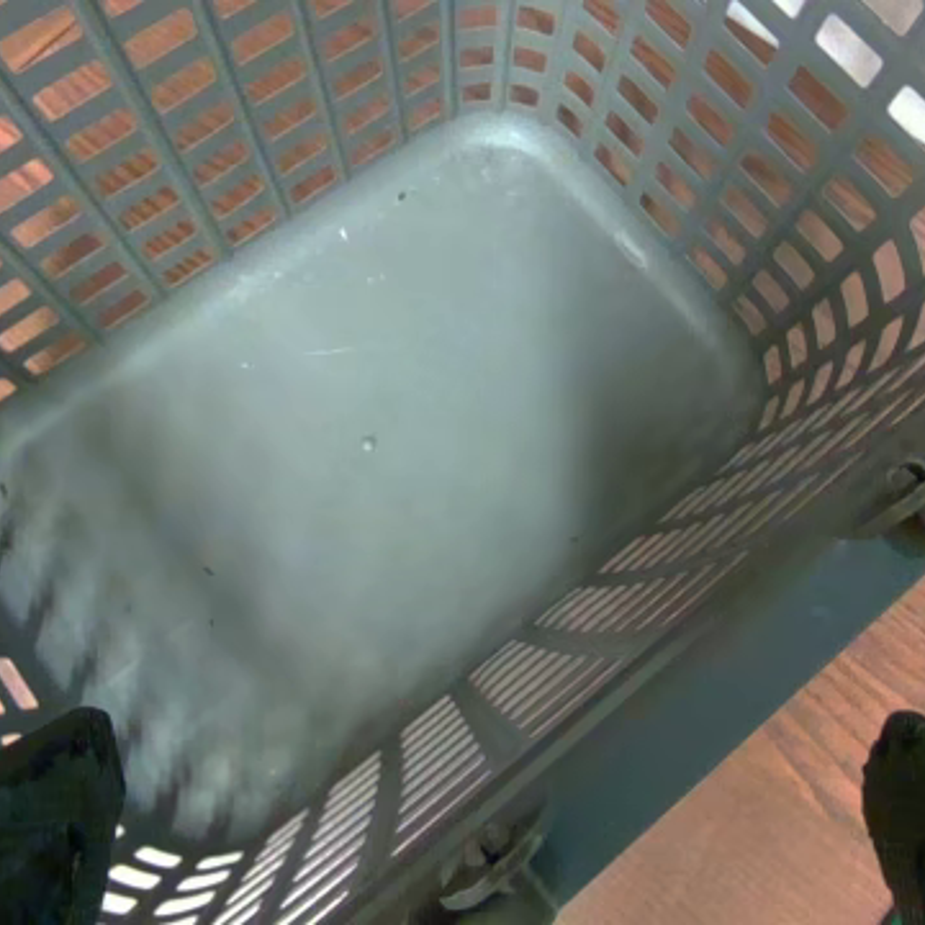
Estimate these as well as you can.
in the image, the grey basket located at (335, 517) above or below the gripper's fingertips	Above.
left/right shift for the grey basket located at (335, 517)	0.071 m left.
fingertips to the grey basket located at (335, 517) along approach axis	0.272 m.
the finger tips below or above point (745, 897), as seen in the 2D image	Above.
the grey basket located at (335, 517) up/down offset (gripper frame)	0.124 m down.
